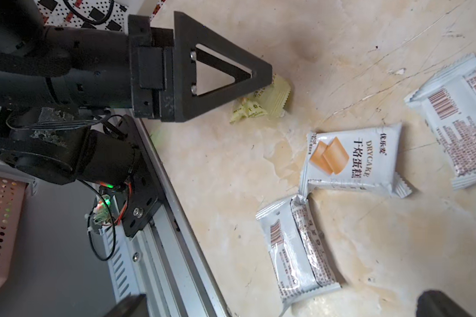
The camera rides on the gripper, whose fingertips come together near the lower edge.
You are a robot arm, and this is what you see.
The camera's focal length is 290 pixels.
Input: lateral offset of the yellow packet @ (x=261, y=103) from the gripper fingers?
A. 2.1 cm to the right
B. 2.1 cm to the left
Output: B
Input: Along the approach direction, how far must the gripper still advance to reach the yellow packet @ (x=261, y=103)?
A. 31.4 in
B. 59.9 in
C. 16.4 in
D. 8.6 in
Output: D
